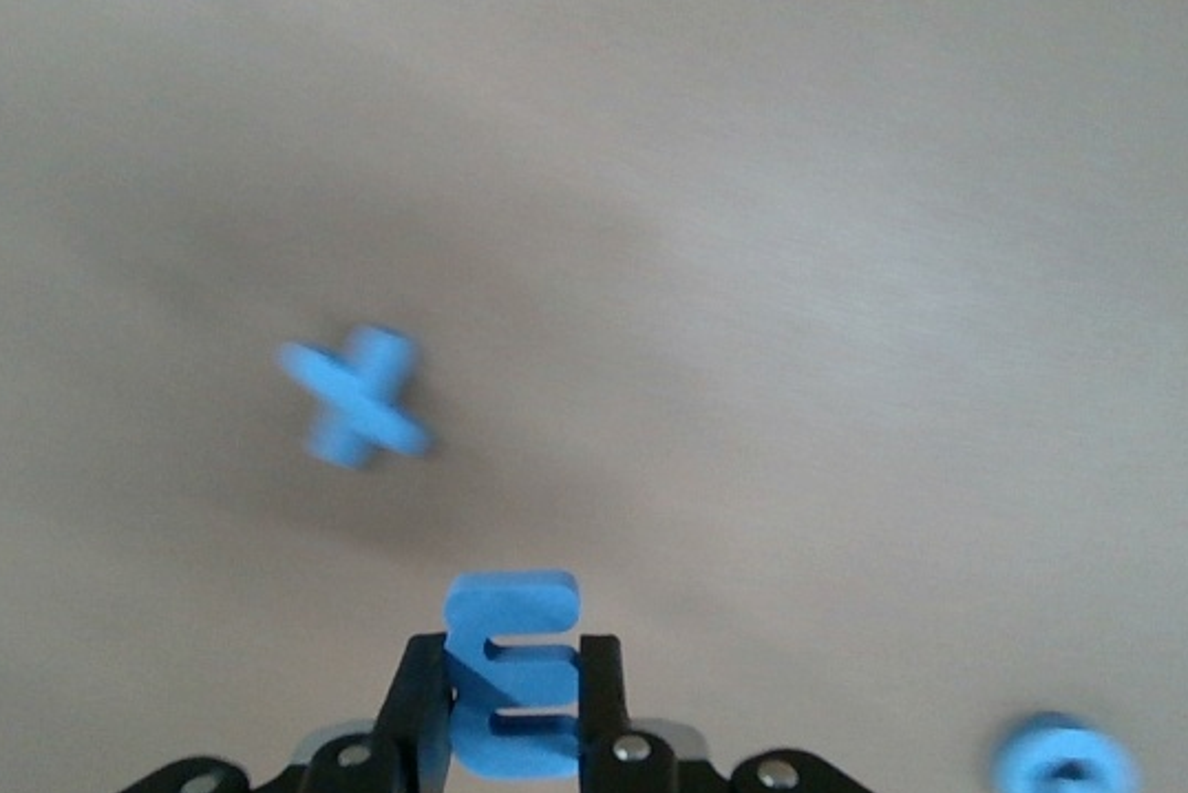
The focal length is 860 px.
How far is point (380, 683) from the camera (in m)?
0.229
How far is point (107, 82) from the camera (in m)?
0.206
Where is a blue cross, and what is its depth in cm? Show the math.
Position in the image: (356, 385)
Edge pixels: (346, 348), (368, 454)
Size in pixels = √((368 - 346)² + (454 - 348)²) = 108 px
Real size ≈ 2.8 cm
Distance from the camera = focal length · real size / size in pixels = 860 · 2.8 / 108 = 22.3 cm
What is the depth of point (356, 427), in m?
0.216
